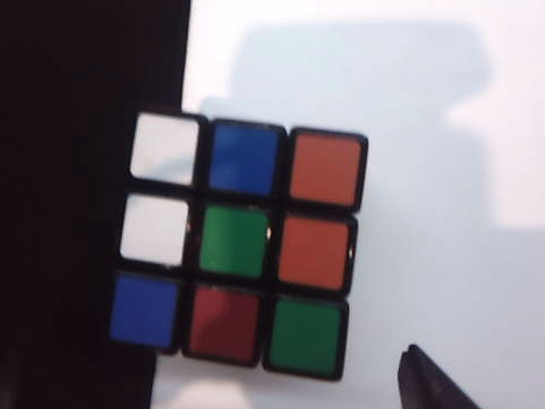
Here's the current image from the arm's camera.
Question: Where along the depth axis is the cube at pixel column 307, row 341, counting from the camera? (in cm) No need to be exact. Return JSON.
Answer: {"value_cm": 12}

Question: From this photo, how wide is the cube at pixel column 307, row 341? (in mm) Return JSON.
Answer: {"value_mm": 17}

